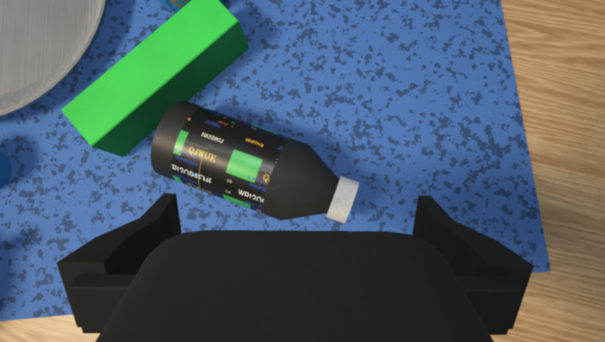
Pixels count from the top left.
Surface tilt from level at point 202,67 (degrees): 90 degrees
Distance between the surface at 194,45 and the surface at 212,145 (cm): 7.7 cm
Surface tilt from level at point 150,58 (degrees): 0 degrees
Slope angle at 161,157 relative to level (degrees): 37 degrees
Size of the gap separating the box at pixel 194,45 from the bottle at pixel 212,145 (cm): 1.5 cm
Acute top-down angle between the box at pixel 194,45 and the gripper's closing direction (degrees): 43 degrees
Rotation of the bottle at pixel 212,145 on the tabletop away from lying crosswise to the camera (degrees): 20 degrees
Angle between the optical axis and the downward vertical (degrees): 8 degrees
